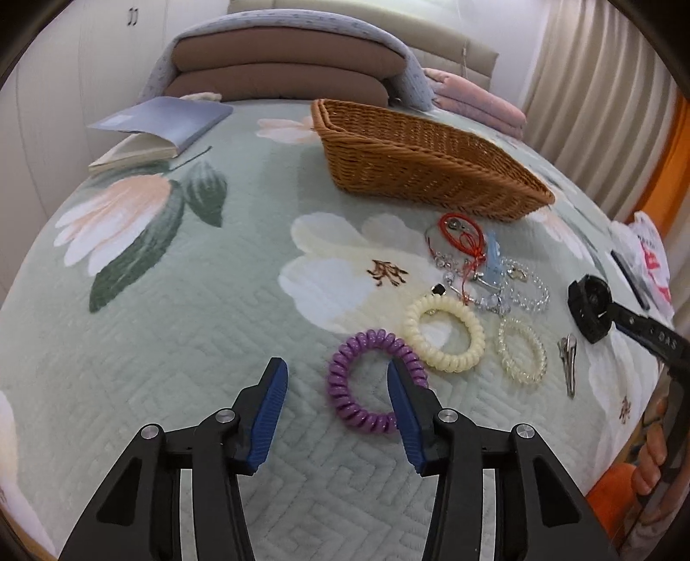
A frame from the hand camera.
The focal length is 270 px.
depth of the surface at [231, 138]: 305 mm
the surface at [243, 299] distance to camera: 146 mm
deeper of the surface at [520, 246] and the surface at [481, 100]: The surface at [481, 100]
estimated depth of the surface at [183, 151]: 269 mm
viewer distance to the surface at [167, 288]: 141 mm
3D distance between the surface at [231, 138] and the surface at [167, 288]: 275 mm
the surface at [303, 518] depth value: 84 mm
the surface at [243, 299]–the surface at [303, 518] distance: 119 mm
